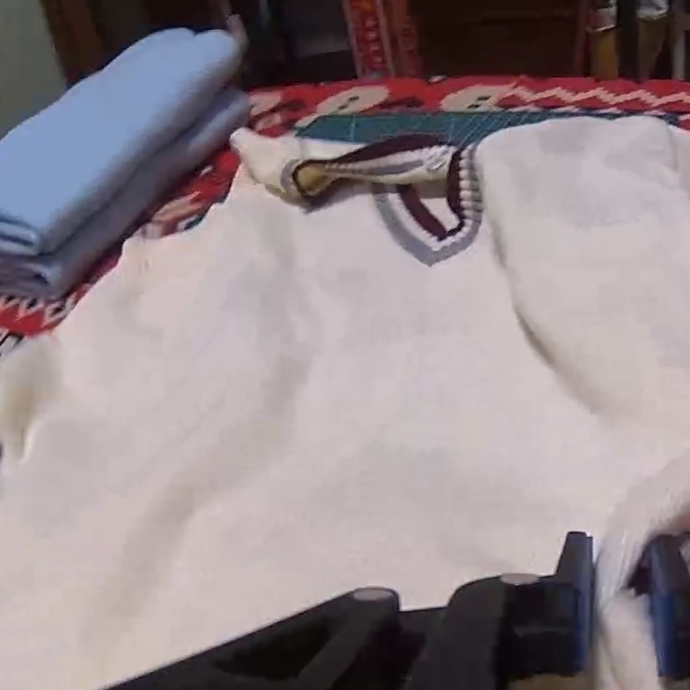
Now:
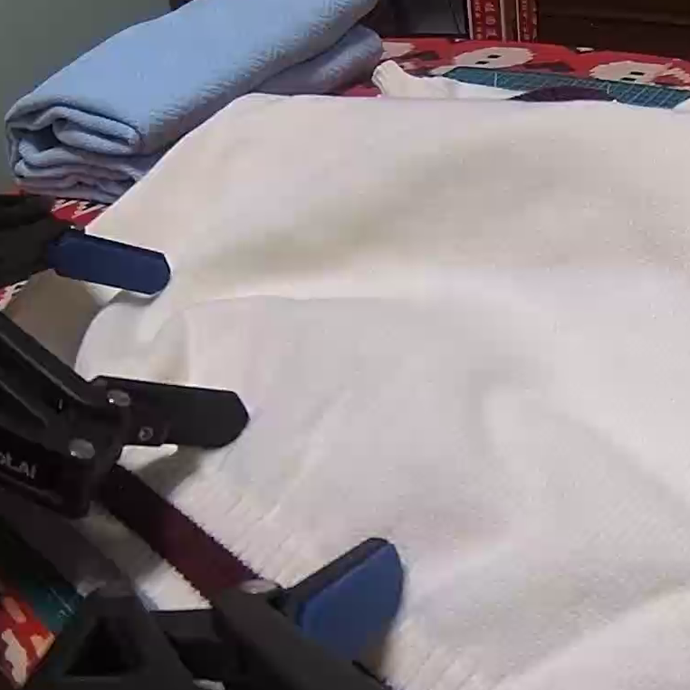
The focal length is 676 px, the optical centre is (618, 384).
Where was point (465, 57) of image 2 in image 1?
[328, 103]
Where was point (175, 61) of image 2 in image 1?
[62, 157]
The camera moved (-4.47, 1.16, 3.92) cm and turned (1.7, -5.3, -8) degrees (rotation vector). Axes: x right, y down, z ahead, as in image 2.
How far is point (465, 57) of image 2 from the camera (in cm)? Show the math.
In image 1: (328, 103)
Lens distortion: too large to triangulate
Depth by eye ≈ 50.6 cm
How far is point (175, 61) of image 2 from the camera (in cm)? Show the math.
In image 1: (62, 157)
Lens distortion: too large to triangulate
Depth by eye ≈ 33.6 cm
